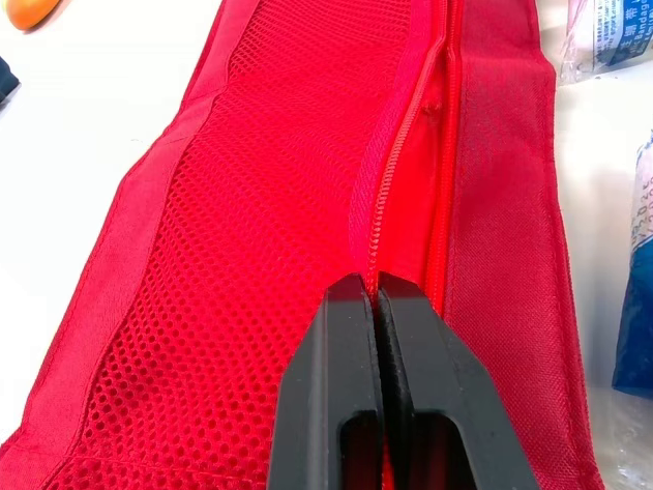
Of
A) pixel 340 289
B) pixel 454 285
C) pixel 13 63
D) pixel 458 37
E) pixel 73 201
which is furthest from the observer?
pixel 13 63

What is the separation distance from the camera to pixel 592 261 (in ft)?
0.407

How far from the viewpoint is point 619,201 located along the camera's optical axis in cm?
12.8

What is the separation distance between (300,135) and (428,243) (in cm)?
6.6

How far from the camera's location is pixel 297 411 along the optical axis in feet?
0.196

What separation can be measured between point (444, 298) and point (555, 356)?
0.032m

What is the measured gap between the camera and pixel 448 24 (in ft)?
0.509

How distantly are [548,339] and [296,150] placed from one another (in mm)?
100

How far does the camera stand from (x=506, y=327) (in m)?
0.110

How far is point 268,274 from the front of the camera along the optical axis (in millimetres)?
125

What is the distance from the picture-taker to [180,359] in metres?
0.122

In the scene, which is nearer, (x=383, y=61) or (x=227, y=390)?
(x=227, y=390)

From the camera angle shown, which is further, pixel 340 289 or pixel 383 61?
pixel 383 61

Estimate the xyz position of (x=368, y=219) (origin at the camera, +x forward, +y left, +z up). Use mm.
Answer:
(106, -11, 7)

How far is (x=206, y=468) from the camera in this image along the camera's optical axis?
0.104m

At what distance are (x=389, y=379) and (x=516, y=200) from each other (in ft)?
0.283

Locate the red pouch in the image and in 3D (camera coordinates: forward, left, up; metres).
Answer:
(255, 204), at (0.140, 0.024, 0.014)

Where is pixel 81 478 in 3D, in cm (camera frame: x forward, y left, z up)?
(11.3, 6.9, -6.5)
